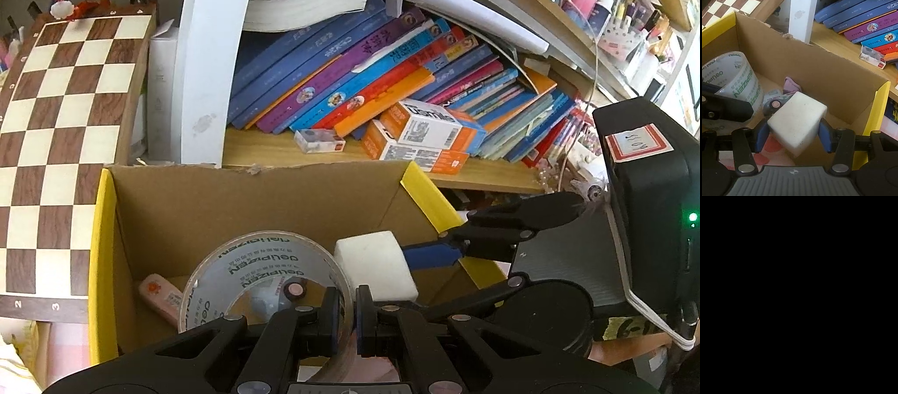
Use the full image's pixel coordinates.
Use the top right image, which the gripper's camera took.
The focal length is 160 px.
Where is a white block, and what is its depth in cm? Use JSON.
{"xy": [798, 120], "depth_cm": 13.6}
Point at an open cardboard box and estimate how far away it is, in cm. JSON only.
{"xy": [819, 70], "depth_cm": 20.3}
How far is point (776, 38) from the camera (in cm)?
20.7
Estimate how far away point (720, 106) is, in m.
0.106
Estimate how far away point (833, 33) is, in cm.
33.1
